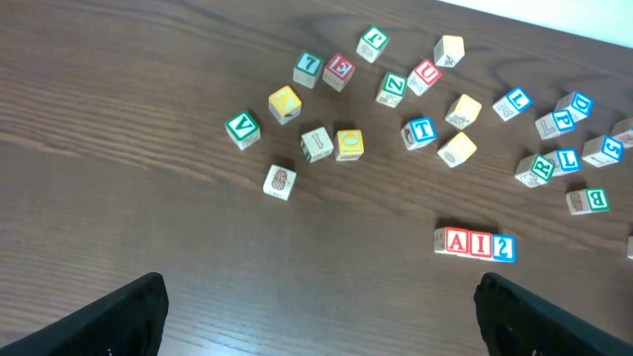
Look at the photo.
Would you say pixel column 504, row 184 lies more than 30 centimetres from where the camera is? yes
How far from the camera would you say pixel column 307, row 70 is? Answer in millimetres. Its depth is about 406 millimetres.
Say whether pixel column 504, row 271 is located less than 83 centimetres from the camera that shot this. yes
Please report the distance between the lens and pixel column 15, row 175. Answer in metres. Close to 0.361 metres.
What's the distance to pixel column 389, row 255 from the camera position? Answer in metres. The depth is 0.394 metres.
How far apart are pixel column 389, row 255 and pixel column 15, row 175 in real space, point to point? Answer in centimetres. That's roughly 44.3 centimetres.
